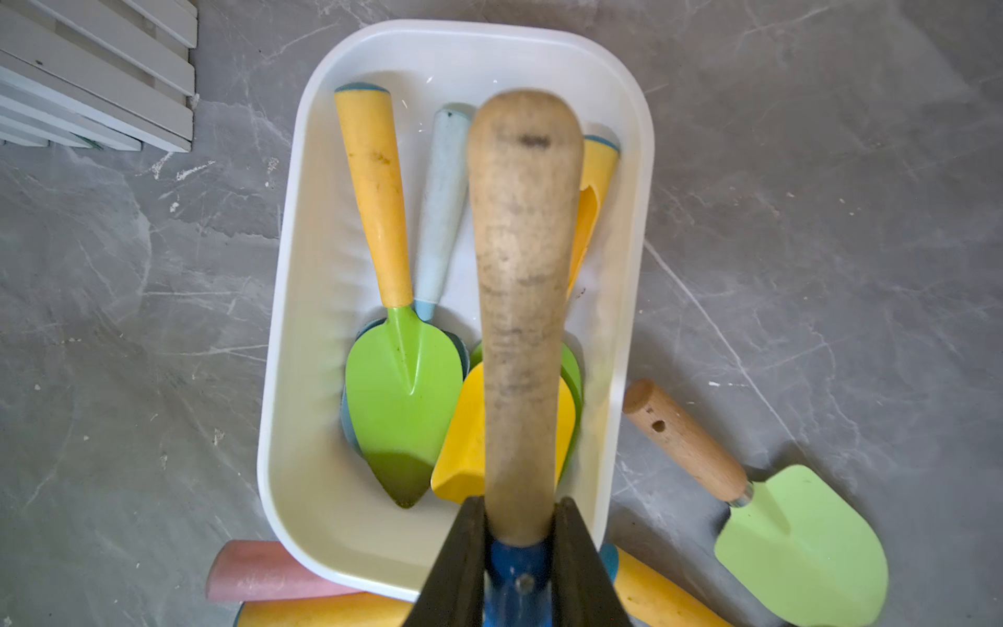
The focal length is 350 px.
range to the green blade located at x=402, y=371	0.21 metres
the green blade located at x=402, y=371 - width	0.07 metres
